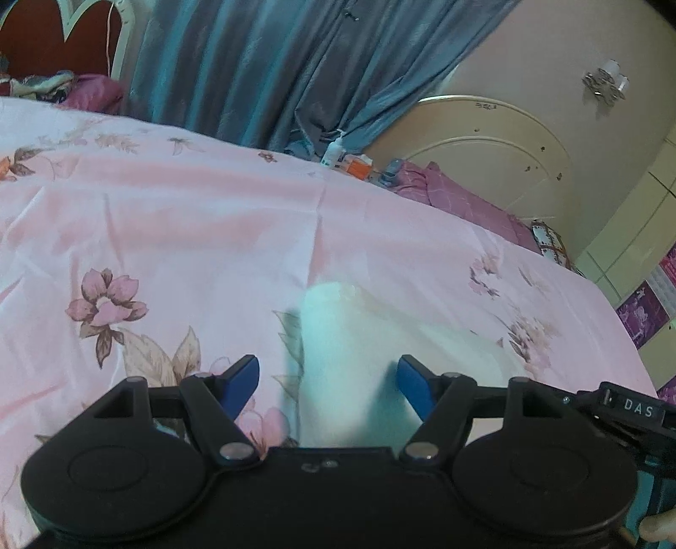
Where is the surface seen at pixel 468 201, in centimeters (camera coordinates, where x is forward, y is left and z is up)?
(144.4, -69.1, 42.9)

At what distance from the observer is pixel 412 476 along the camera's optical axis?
0.173 feet

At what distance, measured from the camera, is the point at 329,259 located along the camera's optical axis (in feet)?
0.856

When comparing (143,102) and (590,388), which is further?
(143,102)

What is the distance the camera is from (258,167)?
1.012 feet

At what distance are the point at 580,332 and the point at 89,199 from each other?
67.9cm

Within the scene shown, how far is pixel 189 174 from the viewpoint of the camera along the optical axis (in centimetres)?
25.3

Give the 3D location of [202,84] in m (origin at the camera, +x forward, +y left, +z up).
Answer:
(1.045, 0.544, 0.849)

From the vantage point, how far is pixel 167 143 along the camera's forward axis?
0.271 metres

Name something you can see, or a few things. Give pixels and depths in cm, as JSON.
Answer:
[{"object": "white cloth", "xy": [351, 363], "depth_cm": 14.8}, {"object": "bed", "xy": [169, 203], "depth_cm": 22.1}]

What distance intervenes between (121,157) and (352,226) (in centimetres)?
23.8

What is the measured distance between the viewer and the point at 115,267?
165 mm

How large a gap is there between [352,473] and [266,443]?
0.107 metres

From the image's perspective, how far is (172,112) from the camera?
3.582 feet

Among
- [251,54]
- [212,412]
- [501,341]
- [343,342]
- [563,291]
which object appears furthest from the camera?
[251,54]

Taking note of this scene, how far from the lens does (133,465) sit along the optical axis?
0.047 m

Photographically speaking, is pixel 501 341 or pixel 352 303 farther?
pixel 501 341

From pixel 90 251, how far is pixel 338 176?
11.53 inches
